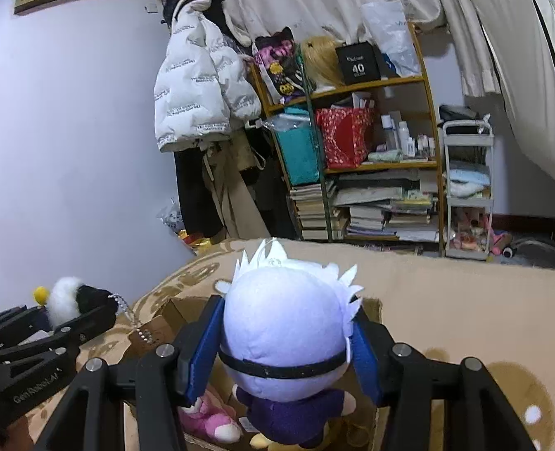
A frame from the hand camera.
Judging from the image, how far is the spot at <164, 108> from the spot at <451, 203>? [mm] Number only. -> 1139
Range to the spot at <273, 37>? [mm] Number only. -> 845
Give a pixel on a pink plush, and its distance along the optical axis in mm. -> <210, 420>, 161 mm
